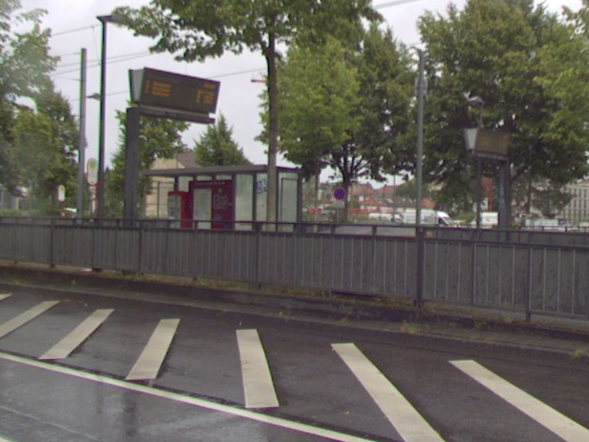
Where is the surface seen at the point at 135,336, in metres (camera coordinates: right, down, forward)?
(-2.56, 1.83, 13.51)

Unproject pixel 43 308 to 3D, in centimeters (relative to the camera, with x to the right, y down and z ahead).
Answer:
(-376, 128, 1261)

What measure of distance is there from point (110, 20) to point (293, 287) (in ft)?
21.5

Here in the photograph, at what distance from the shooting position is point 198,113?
1482cm

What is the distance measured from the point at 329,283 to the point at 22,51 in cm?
1172

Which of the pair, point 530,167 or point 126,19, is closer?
point 126,19

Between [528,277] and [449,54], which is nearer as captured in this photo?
[528,277]

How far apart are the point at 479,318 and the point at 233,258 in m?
4.27

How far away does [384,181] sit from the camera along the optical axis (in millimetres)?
42541

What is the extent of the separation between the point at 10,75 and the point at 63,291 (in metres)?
6.61

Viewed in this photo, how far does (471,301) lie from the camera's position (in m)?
8.85

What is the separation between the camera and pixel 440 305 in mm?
9392

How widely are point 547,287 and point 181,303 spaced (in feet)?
18.7

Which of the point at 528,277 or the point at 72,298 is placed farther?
the point at 72,298

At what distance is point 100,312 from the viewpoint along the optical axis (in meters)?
12.1

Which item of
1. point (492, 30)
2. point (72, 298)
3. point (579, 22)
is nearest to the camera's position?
point (72, 298)

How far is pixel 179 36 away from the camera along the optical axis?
1281 cm

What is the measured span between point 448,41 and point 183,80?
858 inches

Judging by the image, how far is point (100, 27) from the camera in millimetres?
14432

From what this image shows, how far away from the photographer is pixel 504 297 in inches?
335

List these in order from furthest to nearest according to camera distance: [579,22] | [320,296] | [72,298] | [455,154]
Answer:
[455,154], [579,22], [72,298], [320,296]

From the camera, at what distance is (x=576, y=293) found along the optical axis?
790 centimetres

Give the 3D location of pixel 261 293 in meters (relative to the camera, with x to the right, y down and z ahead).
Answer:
(-0.42, 0.97, 11.17)
